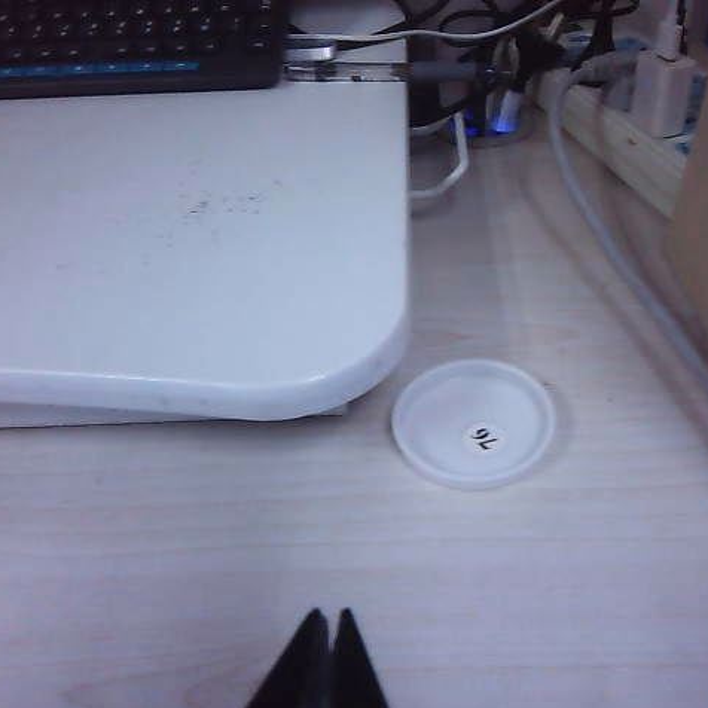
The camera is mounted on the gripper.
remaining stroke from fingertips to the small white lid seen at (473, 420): 6.8in
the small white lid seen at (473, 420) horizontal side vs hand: right
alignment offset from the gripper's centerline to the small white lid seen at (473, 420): 1.5in right; 3.7in down
